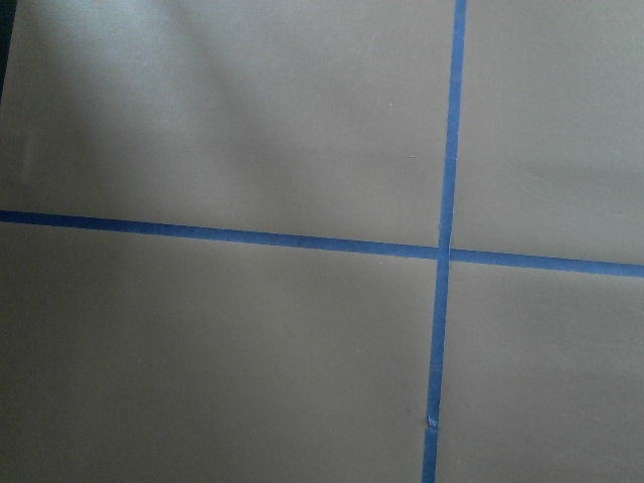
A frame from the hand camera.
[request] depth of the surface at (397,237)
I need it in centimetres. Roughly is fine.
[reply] 38
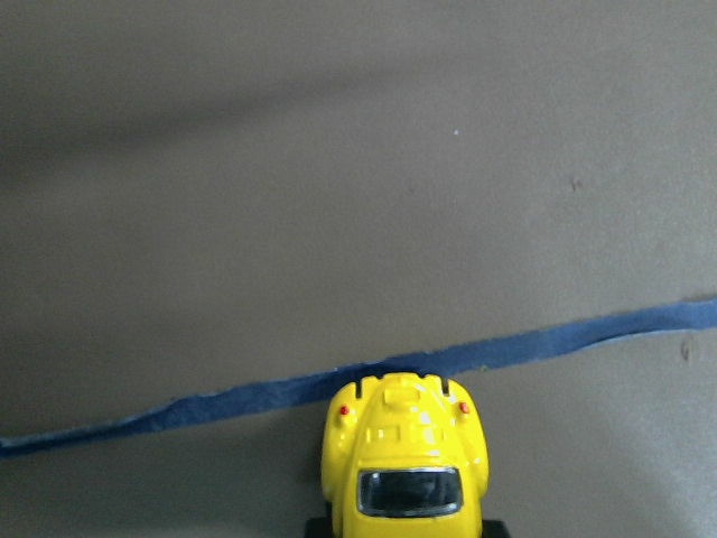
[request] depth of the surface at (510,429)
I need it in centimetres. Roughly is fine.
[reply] 16
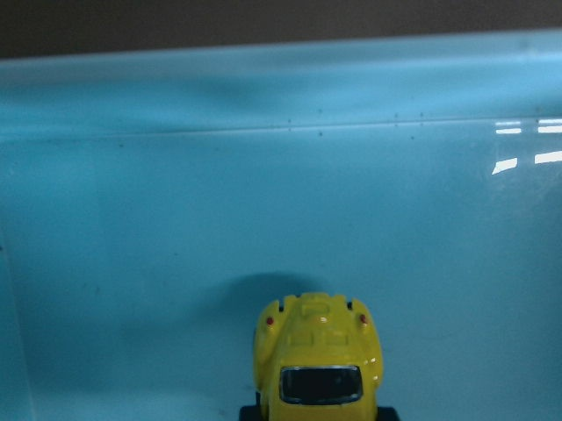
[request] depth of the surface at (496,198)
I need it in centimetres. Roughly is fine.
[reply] 16
